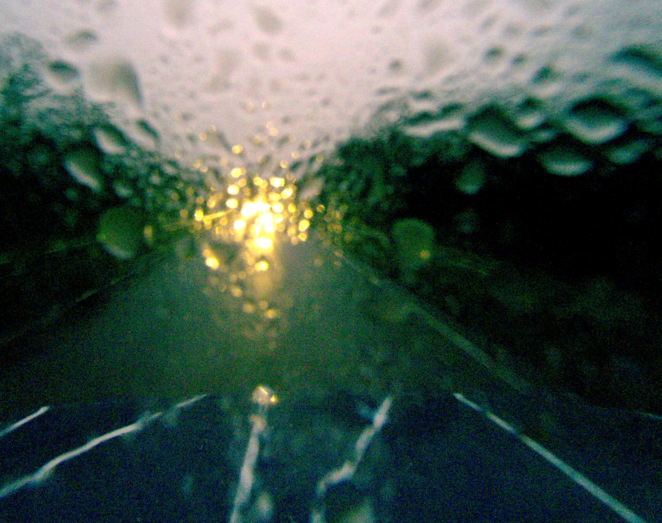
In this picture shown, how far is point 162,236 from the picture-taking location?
1249cm

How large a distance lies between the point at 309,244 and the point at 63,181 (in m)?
17.0

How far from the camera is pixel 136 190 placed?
3964 centimetres

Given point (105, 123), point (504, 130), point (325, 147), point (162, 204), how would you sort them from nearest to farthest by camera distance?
point (504, 130)
point (105, 123)
point (162, 204)
point (325, 147)

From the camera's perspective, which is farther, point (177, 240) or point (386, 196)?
point (386, 196)

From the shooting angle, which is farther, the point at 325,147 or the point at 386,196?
the point at 325,147

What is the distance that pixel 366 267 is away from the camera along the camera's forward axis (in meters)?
9.65

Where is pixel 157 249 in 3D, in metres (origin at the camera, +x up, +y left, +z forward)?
(0.34, 5.90, 11.90)

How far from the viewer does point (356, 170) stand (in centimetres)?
3410

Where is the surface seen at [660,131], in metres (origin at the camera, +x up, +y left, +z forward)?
(3.19, -7.72, 10.01)

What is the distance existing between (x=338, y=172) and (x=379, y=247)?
115ft

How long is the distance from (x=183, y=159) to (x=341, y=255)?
143 feet

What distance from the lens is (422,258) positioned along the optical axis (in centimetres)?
1092

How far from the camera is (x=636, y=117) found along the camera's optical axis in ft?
32.7

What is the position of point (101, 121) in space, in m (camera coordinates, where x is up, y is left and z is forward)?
(14.45, 24.08, 34.18)

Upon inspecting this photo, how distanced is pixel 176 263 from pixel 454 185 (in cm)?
1364

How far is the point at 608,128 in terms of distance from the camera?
34.5 ft

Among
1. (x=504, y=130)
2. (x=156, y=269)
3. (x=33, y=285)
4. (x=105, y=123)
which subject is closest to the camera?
(x=33, y=285)

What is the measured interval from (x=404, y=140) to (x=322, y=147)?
130ft

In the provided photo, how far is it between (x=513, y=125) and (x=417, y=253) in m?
6.57

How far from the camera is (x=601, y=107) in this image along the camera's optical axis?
422 inches

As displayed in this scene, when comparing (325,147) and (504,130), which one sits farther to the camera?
(325,147)

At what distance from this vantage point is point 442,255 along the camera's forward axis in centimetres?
1170
